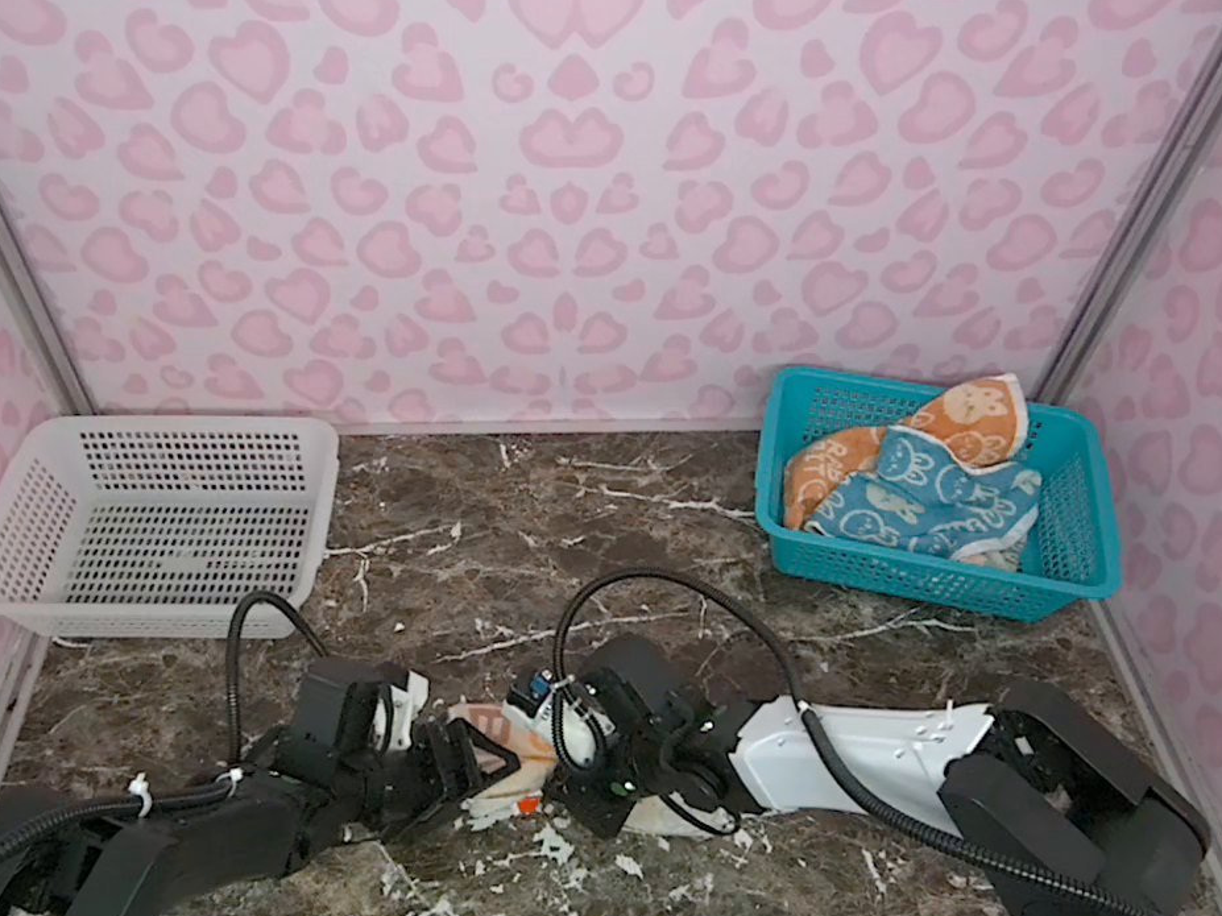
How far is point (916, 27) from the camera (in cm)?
90.4
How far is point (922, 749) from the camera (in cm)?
54.3
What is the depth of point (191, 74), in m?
0.928
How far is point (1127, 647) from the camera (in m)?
1.075
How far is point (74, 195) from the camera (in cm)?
101.6
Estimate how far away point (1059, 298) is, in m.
1.130
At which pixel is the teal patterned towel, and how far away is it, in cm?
(916, 493), 111.0 cm
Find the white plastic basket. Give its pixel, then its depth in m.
(85, 526), 1.127 m
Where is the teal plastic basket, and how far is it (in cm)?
(1075, 550), 101.8 cm
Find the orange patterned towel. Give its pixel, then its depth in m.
(976, 422), 1.093 m
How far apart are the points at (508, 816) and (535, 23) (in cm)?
72.9
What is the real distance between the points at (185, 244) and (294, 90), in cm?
22.1
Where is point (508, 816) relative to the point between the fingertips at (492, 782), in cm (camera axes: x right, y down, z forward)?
1.4, 3.5, 1.4
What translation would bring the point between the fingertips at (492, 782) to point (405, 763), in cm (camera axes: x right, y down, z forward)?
-7.0, -3.8, -8.3
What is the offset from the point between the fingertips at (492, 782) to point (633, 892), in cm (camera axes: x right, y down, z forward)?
12.5, 9.1, -2.6
